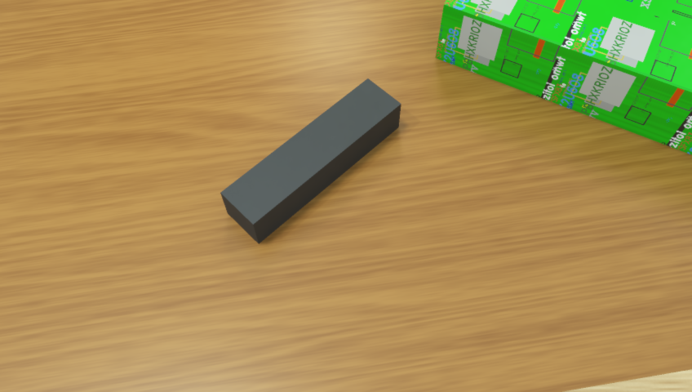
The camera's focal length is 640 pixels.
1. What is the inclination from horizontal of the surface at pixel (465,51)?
90°
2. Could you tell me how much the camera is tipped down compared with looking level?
60°
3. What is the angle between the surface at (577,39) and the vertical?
90°
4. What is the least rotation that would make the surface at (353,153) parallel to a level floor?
90°
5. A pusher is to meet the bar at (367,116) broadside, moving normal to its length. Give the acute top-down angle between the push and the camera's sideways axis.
46°
